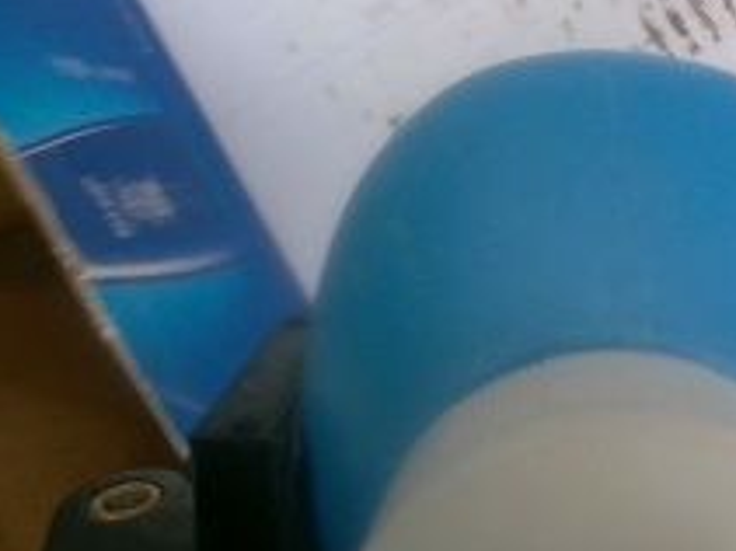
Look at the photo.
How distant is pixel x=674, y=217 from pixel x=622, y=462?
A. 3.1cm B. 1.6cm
A. 3.1cm
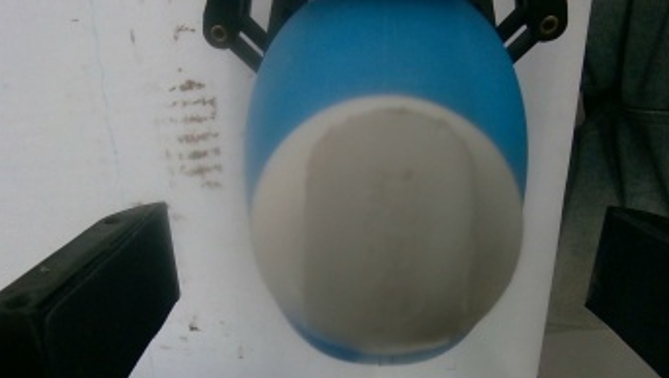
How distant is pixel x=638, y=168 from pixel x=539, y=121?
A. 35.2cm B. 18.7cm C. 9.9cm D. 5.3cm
B. 18.7cm
